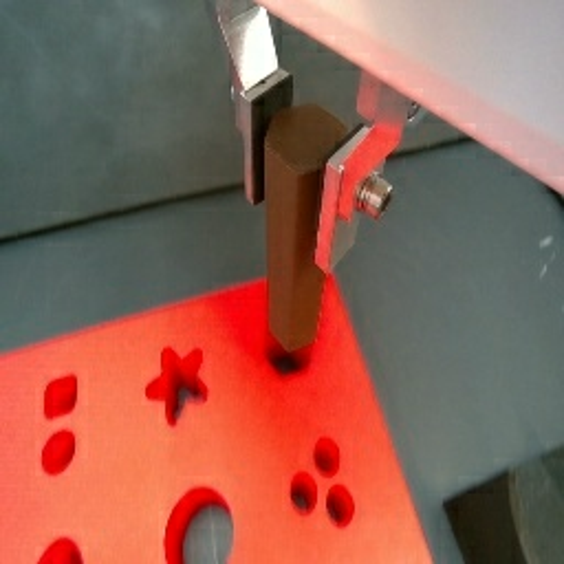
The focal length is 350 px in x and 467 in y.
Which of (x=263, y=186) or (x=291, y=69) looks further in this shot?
(x=291, y=69)

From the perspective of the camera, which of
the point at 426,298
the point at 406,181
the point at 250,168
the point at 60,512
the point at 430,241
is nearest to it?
the point at 250,168

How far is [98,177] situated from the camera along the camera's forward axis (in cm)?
31.1

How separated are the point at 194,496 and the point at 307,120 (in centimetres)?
16.3

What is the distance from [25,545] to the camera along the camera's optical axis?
6.75 inches

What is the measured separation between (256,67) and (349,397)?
0.490ft

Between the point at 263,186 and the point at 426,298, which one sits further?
the point at 426,298

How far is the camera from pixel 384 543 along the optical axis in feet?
0.58

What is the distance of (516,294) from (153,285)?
32.2 centimetres

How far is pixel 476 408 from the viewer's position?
0.858ft

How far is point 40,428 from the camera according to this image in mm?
196

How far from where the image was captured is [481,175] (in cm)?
37.0

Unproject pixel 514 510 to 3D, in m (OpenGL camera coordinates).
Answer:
(0.120, -0.085, -0.172)

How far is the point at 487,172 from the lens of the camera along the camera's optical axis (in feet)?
1.22

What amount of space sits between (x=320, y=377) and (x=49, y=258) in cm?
25.4

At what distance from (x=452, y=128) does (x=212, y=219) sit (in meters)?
0.28

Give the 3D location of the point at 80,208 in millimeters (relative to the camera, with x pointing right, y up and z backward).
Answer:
(-178, 52, -313)

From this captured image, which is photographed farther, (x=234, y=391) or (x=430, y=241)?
(x=430, y=241)

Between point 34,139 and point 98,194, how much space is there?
6.0cm

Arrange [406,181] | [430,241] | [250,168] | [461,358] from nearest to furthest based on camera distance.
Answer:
1. [250,168]
2. [461,358]
3. [430,241]
4. [406,181]

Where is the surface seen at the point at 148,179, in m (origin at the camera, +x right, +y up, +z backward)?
(-0.118, 0.073, -0.321)

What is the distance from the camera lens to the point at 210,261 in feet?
1.02

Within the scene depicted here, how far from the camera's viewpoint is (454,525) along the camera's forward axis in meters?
0.22
